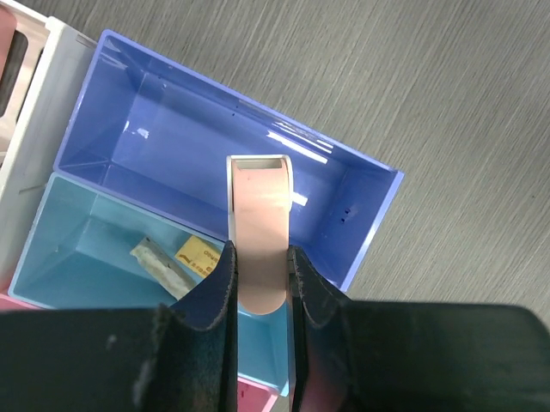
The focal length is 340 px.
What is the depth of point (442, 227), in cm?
27.4
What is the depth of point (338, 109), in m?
0.25
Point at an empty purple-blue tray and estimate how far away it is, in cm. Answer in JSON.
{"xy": [172, 129], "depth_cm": 23.7}
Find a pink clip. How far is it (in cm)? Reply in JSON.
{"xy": [258, 223], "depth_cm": 13.2}
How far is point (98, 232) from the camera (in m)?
0.24
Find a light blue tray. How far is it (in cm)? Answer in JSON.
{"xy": [77, 257], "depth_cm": 23.6}
